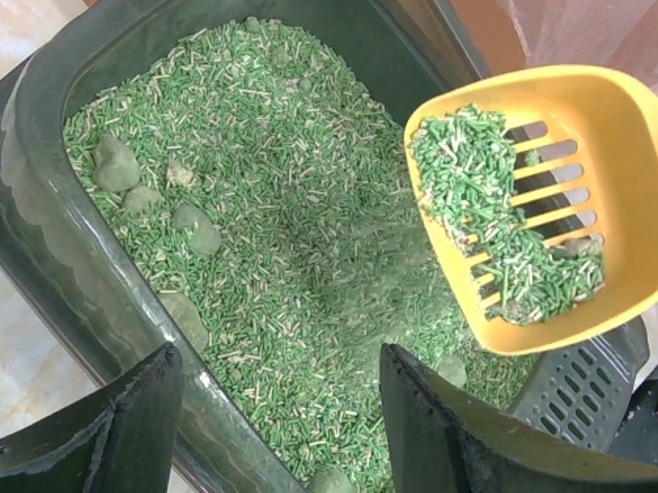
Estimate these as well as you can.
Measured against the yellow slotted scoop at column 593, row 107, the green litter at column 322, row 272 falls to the left in the image.
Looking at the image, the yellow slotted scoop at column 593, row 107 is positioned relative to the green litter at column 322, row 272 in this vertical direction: up.
